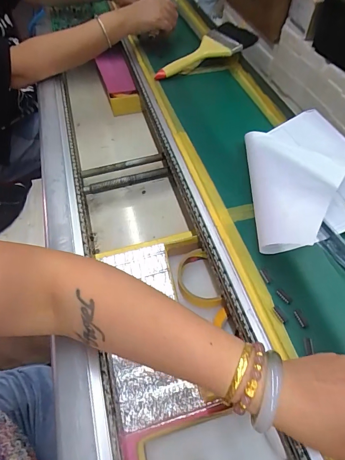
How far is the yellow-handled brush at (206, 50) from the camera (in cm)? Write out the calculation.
Opposite edges: (155, 79), (248, 30)
Physical size across the line of sight ≈ 22.3 cm
Size in pixels = √((248 − 155)² + (79 − 30)²) = 105 px
Focal length ≈ 320 px
Distance = focal length × physical size / size in pixels = 320 × 22.3 / 105 = 68.0 cm
